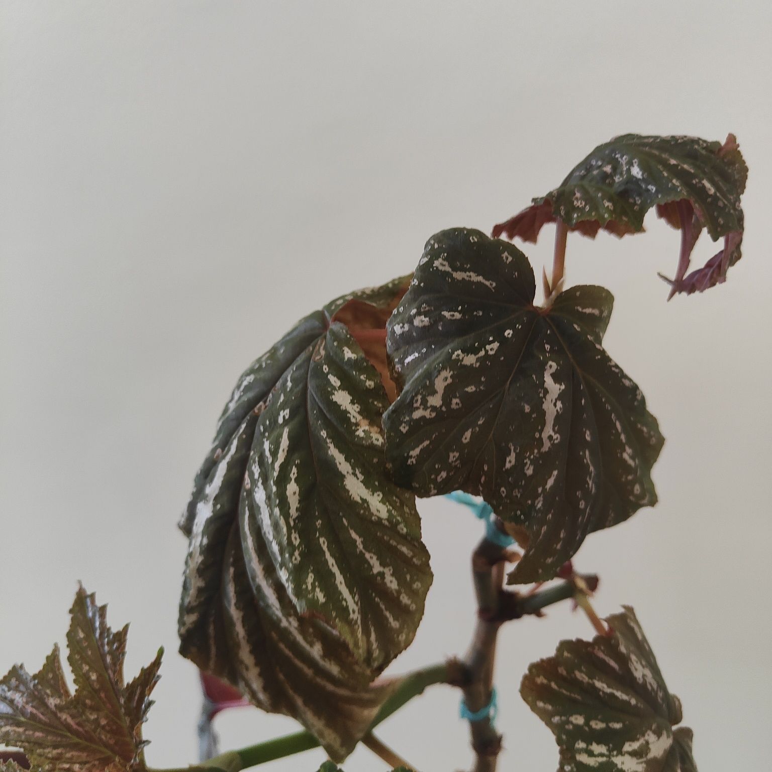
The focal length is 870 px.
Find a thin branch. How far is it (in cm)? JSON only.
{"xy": [558, 260], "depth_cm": 31.0}
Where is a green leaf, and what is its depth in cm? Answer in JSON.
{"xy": [306, 529], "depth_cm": 25.5}
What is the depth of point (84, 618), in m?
0.292
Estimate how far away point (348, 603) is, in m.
0.246
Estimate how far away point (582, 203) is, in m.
0.268
